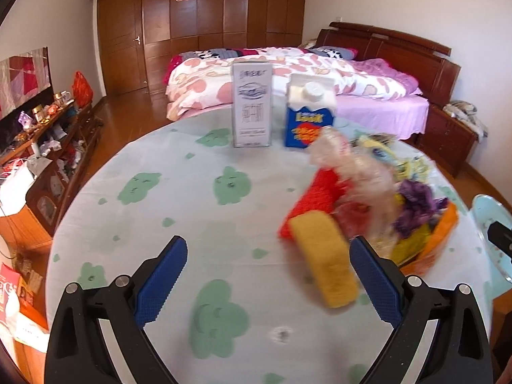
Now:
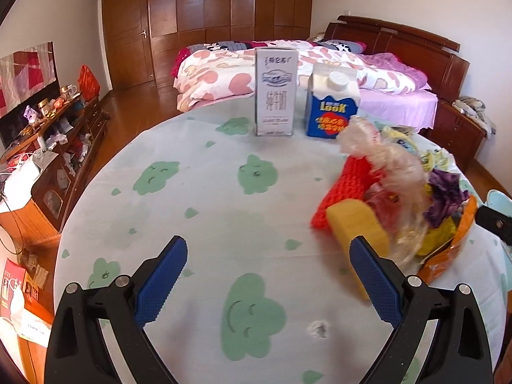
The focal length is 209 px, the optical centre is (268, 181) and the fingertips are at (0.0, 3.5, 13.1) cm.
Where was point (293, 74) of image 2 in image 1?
[269, 86]
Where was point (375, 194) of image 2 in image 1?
[341, 205]
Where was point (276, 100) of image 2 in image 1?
[252, 112]
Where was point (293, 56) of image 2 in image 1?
[268, 69]
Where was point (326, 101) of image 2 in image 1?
[302, 112]
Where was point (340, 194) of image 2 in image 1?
[307, 205]
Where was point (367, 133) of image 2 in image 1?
[336, 144]
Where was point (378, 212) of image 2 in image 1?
[342, 223]
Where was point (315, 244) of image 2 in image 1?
[282, 254]
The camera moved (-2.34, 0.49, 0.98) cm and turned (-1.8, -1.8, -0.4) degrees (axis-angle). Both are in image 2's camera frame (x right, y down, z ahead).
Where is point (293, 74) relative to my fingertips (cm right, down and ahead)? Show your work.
Match in image 1: (269, 86)
Lens distortion: too large to triangulate
Depth: about 24.8 cm
Right of the camera: about 3.3 cm
Down from the camera: about -14.0 cm
Offset = (right, down, depth) - fingertips = (3.3, -14.0, 24.8) - (0.0, 3.5, 13.1) = (3.3, -17.5, 11.7) cm
Between the fingers? no
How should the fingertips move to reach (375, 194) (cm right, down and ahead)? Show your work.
Match in image 1: (341, 205)
Lens distortion: too large to triangulate
Depth: about 16.2 cm
Right of the camera: about 9.2 cm
Down from the camera: about 1.1 cm
Offset = (right, down, depth) - fingertips = (9.2, 1.1, 16.2) - (0.0, 3.5, 13.1) = (9.2, -2.4, 3.1) cm
Between the fingers? no
